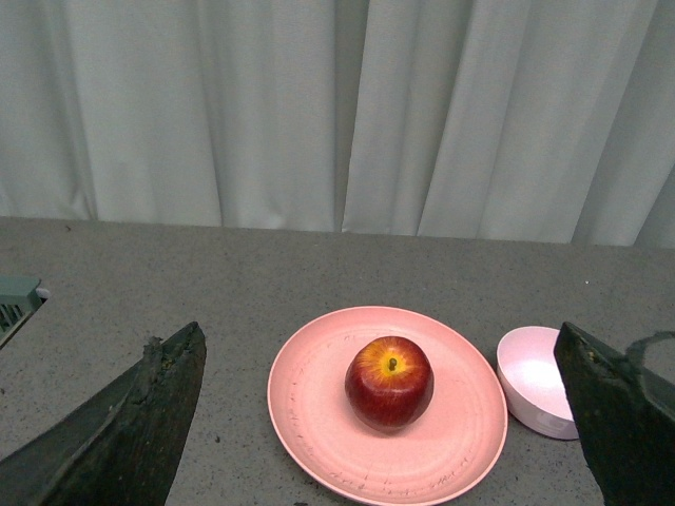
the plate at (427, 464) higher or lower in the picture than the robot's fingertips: Lower.
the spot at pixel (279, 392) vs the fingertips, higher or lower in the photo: Lower.
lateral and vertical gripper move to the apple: Right: 3.7 cm / down: 19.9 cm.
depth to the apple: 36.1 cm.
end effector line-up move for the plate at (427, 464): Right: 7.0 cm / down: 27.3 cm.
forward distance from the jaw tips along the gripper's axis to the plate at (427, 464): 15.0 cm.
